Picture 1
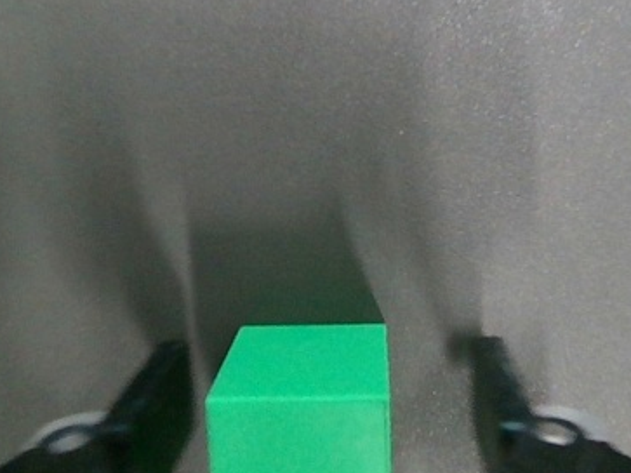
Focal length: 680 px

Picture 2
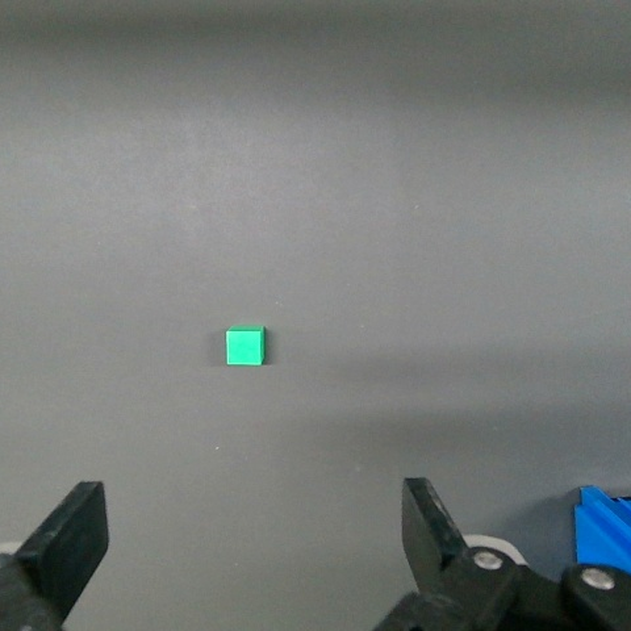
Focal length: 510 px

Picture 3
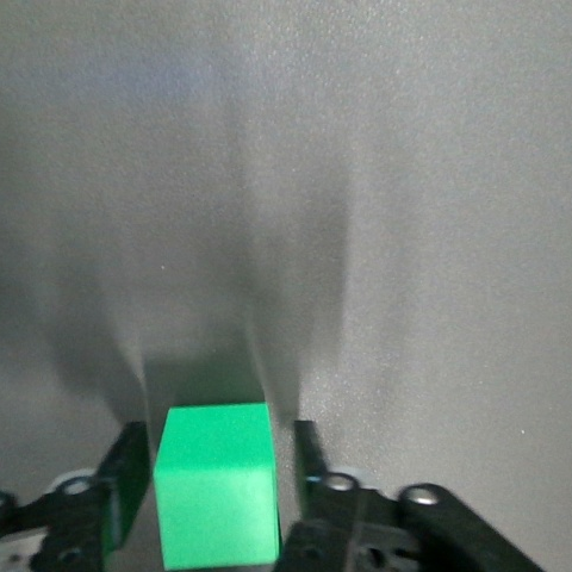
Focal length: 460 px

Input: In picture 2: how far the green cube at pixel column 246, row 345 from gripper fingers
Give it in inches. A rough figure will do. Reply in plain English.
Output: The green cube at pixel column 246, row 345 lies roughly 15 inches from the fingertips.
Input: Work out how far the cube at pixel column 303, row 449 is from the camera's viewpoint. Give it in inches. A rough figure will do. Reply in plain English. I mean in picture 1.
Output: The depth of the cube at pixel column 303, row 449 is 5 inches.
